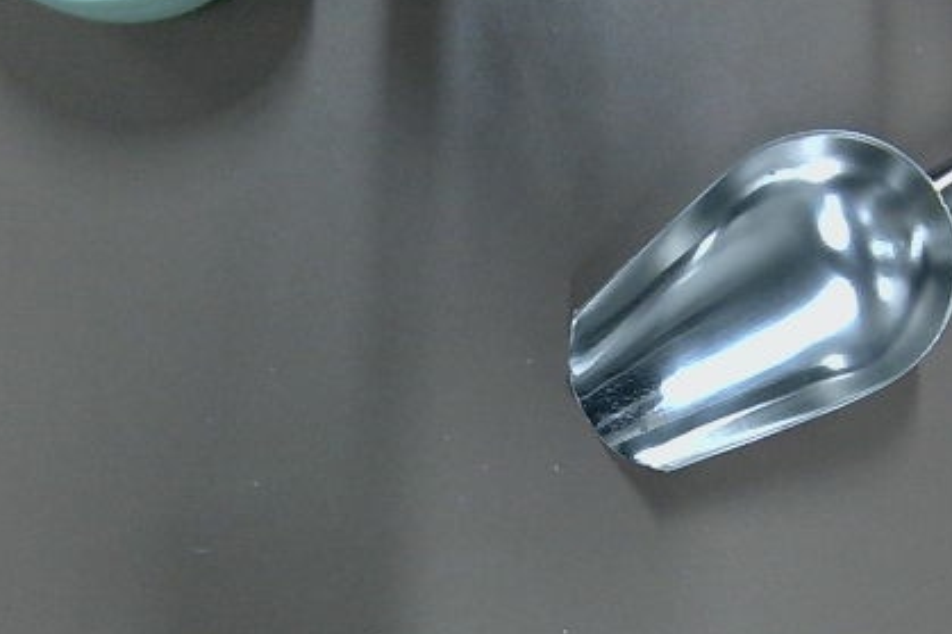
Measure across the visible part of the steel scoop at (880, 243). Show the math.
Real size ≈ 8.6 cm
Endpoints: (807, 133), (940, 333)
Size in the image = sqrt((940 - 807)^2 + (333 - 133)^2) = 240 px
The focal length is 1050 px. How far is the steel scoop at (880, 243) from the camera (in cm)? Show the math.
Depth = focal length * real size / size in the image = 1050 * 8.6 / 240 = 37.6 cm
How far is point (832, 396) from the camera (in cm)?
37.9
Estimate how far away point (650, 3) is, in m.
0.417
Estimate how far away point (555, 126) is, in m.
0.412
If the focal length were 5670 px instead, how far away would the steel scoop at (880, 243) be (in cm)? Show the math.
Depth = focal length * real size / size in the image = 5670 * 8.6 / 240 = 203.2 cm
